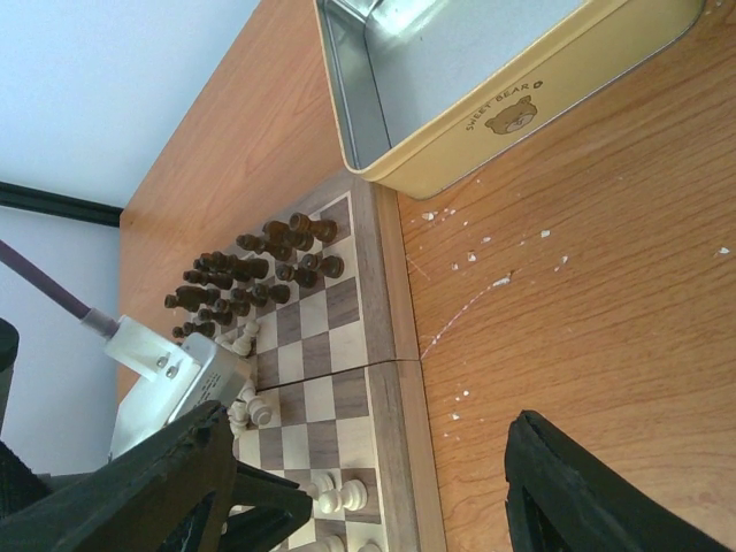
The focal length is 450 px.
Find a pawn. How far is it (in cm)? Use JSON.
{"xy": [330, 265], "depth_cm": 30.2}
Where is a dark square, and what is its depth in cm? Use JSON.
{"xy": [343, 311], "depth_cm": 29.9}
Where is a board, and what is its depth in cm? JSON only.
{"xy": [338, 376], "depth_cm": 29.2}
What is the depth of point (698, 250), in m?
0.185
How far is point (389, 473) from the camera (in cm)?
25.1
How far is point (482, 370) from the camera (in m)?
0.248
